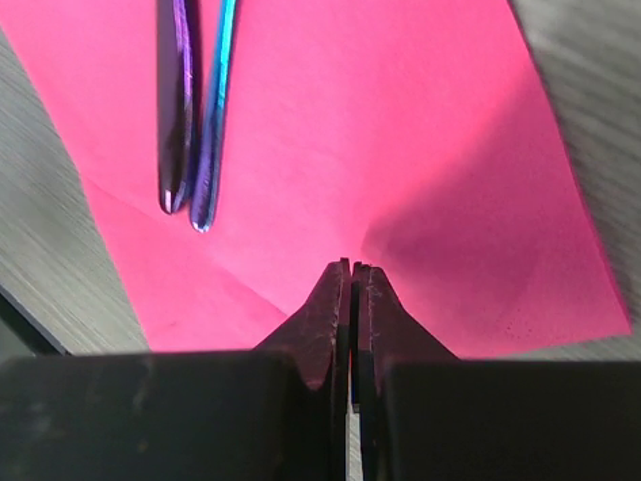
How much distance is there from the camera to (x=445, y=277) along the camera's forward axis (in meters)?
0.147

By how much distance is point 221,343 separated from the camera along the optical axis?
0.228 m

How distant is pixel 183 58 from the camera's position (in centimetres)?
17.0

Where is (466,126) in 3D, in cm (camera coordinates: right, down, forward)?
(3.6, -2.8, 12.5)

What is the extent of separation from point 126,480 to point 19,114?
27.3 centimetres

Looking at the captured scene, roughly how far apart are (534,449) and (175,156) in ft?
0.576

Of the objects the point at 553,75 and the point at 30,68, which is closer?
the point at 553,75

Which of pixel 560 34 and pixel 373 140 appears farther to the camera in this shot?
pixel 373 140

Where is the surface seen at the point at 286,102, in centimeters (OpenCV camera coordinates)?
(-1.0, -4.1, 15.6)

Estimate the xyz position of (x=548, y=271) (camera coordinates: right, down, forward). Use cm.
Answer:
(5.6, 0.8, 12.6)

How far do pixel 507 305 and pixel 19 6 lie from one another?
0.725 ft

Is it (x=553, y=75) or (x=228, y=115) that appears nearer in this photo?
(x=553, y=75)

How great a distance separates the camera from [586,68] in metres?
0.105

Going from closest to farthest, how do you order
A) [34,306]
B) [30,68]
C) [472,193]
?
[472,193], [30,68], [34,306]

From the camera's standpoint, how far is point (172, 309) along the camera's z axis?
0.240 m

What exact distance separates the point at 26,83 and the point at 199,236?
0.114 m

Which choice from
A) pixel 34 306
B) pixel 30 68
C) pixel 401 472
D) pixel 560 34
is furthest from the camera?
pixel 34 306

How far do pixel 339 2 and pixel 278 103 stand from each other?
37 millimetres

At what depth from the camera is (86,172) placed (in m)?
0.239

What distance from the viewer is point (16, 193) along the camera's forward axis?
29.6 centimetres

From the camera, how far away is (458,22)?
11.6cm

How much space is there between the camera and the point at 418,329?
95 mm

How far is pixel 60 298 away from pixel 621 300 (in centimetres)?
29.6
